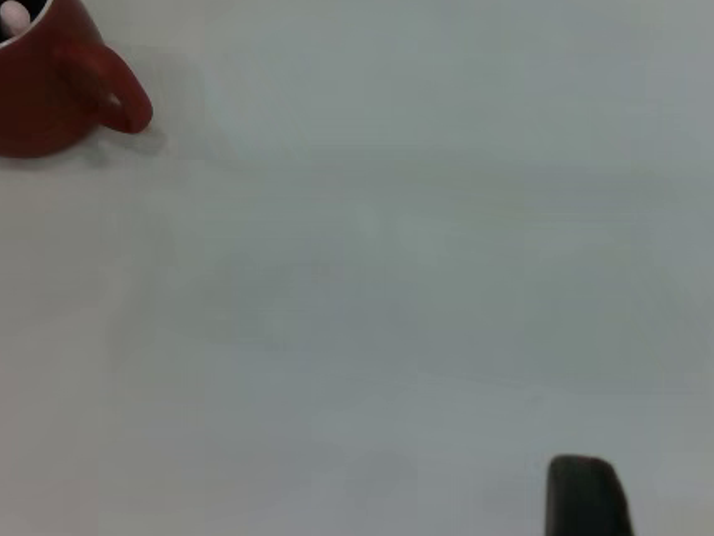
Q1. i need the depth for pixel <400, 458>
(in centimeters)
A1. 48.8 centimeters

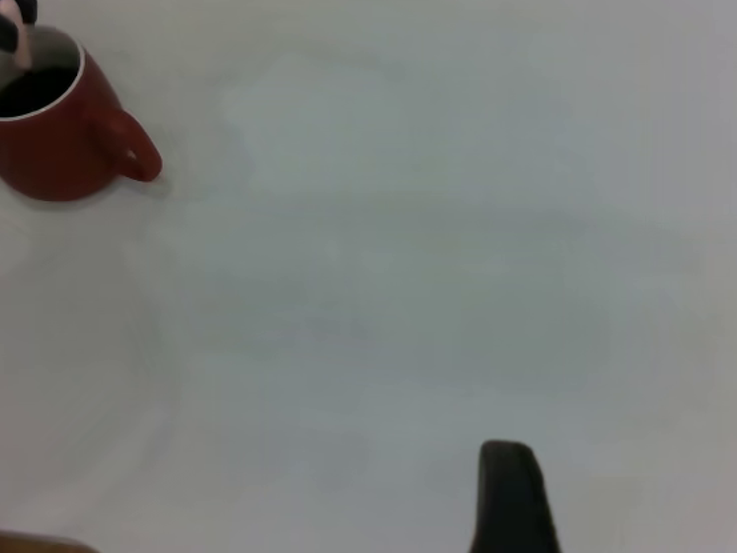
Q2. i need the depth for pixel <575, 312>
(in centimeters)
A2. 52.9 centimeters

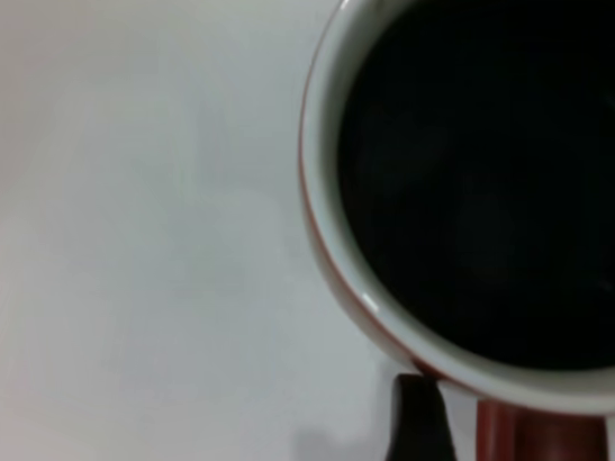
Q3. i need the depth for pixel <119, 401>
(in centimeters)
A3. 20.9 centimeters

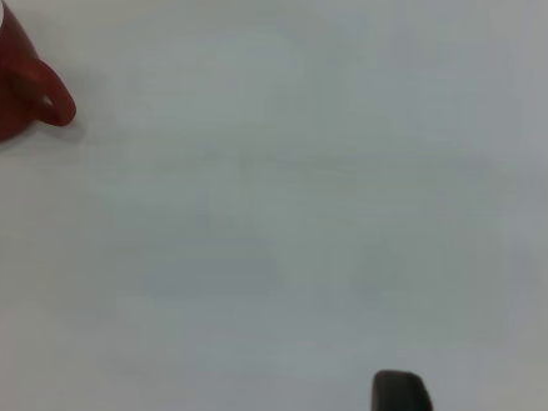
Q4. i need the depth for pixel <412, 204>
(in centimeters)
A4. 54.8 centimeters

